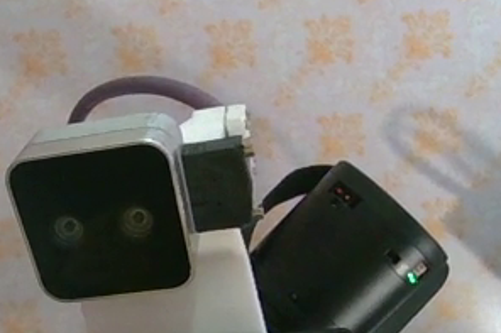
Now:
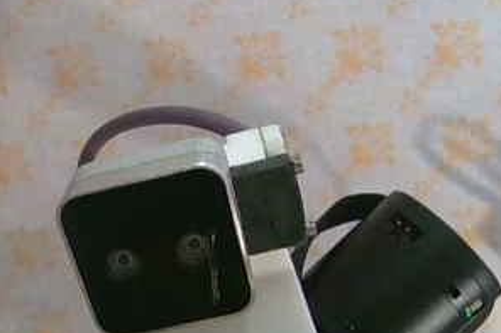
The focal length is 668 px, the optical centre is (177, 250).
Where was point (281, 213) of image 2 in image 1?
moved
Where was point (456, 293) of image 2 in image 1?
moved
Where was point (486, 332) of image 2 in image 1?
[452, 321]
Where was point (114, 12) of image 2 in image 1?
out of view
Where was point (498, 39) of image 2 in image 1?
[467, 31]
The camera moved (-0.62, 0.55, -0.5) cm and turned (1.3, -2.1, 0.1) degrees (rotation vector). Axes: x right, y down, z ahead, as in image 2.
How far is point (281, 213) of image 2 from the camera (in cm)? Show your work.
Same point in image 1: it moved, so can't triangulate
Estimated depth ≈ 16.2 cm
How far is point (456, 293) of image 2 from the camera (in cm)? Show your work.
Same point in image 1: it moved, so can't triangulate
Estimated depth ≈ 23.6 cm
